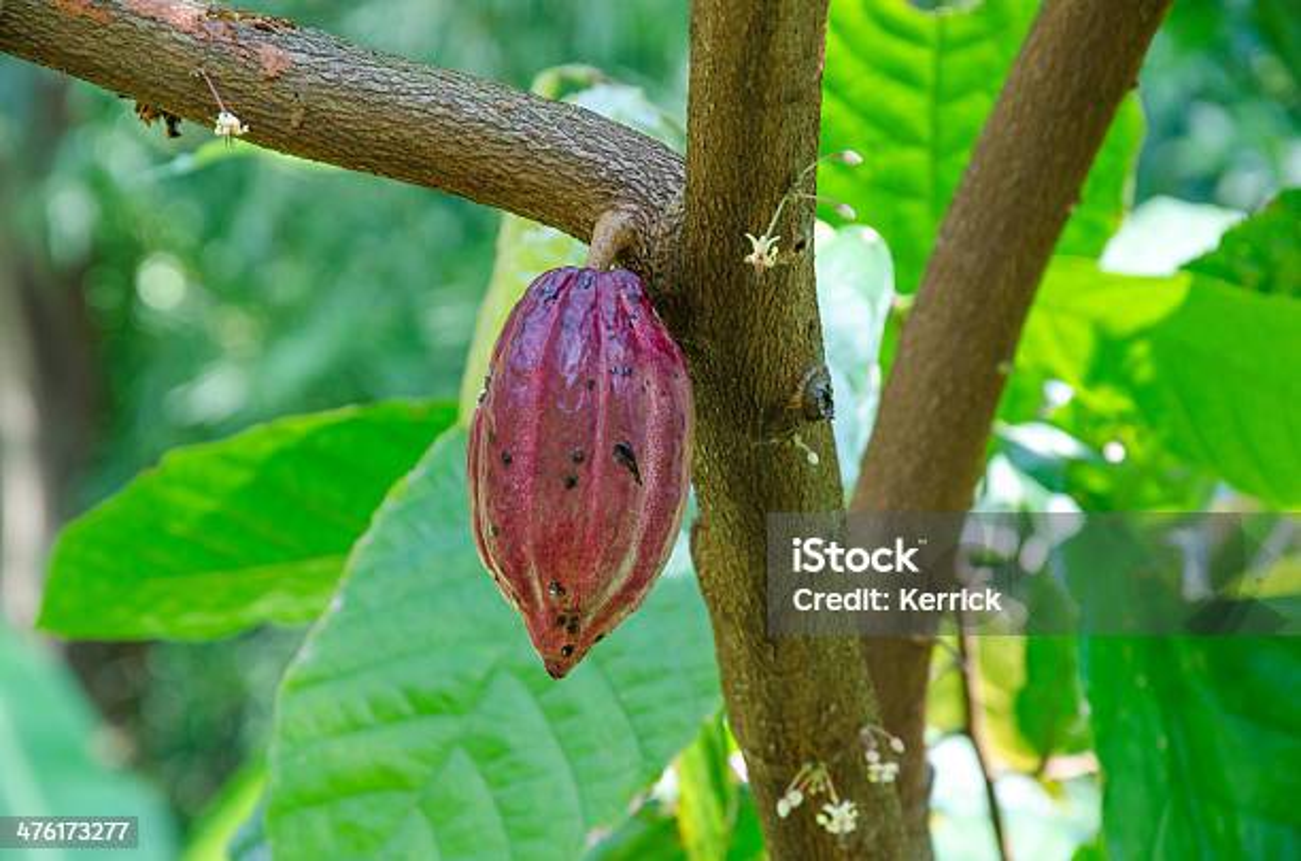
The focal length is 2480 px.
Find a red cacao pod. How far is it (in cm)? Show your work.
Location: (579, 456)
Edge pixels: (558, 677), (596, 273)
Size in the image = √((596 − 558)² + (677 − 273)²) = 406 px
True size ≈ 15.5 cm
Distance from the camera = focal length × true size / size in the image = 2480 × 15.5 / 406 = 94.7 cm
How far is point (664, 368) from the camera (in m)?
0.95
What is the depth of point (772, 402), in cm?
98.8
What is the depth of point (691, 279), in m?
0.97
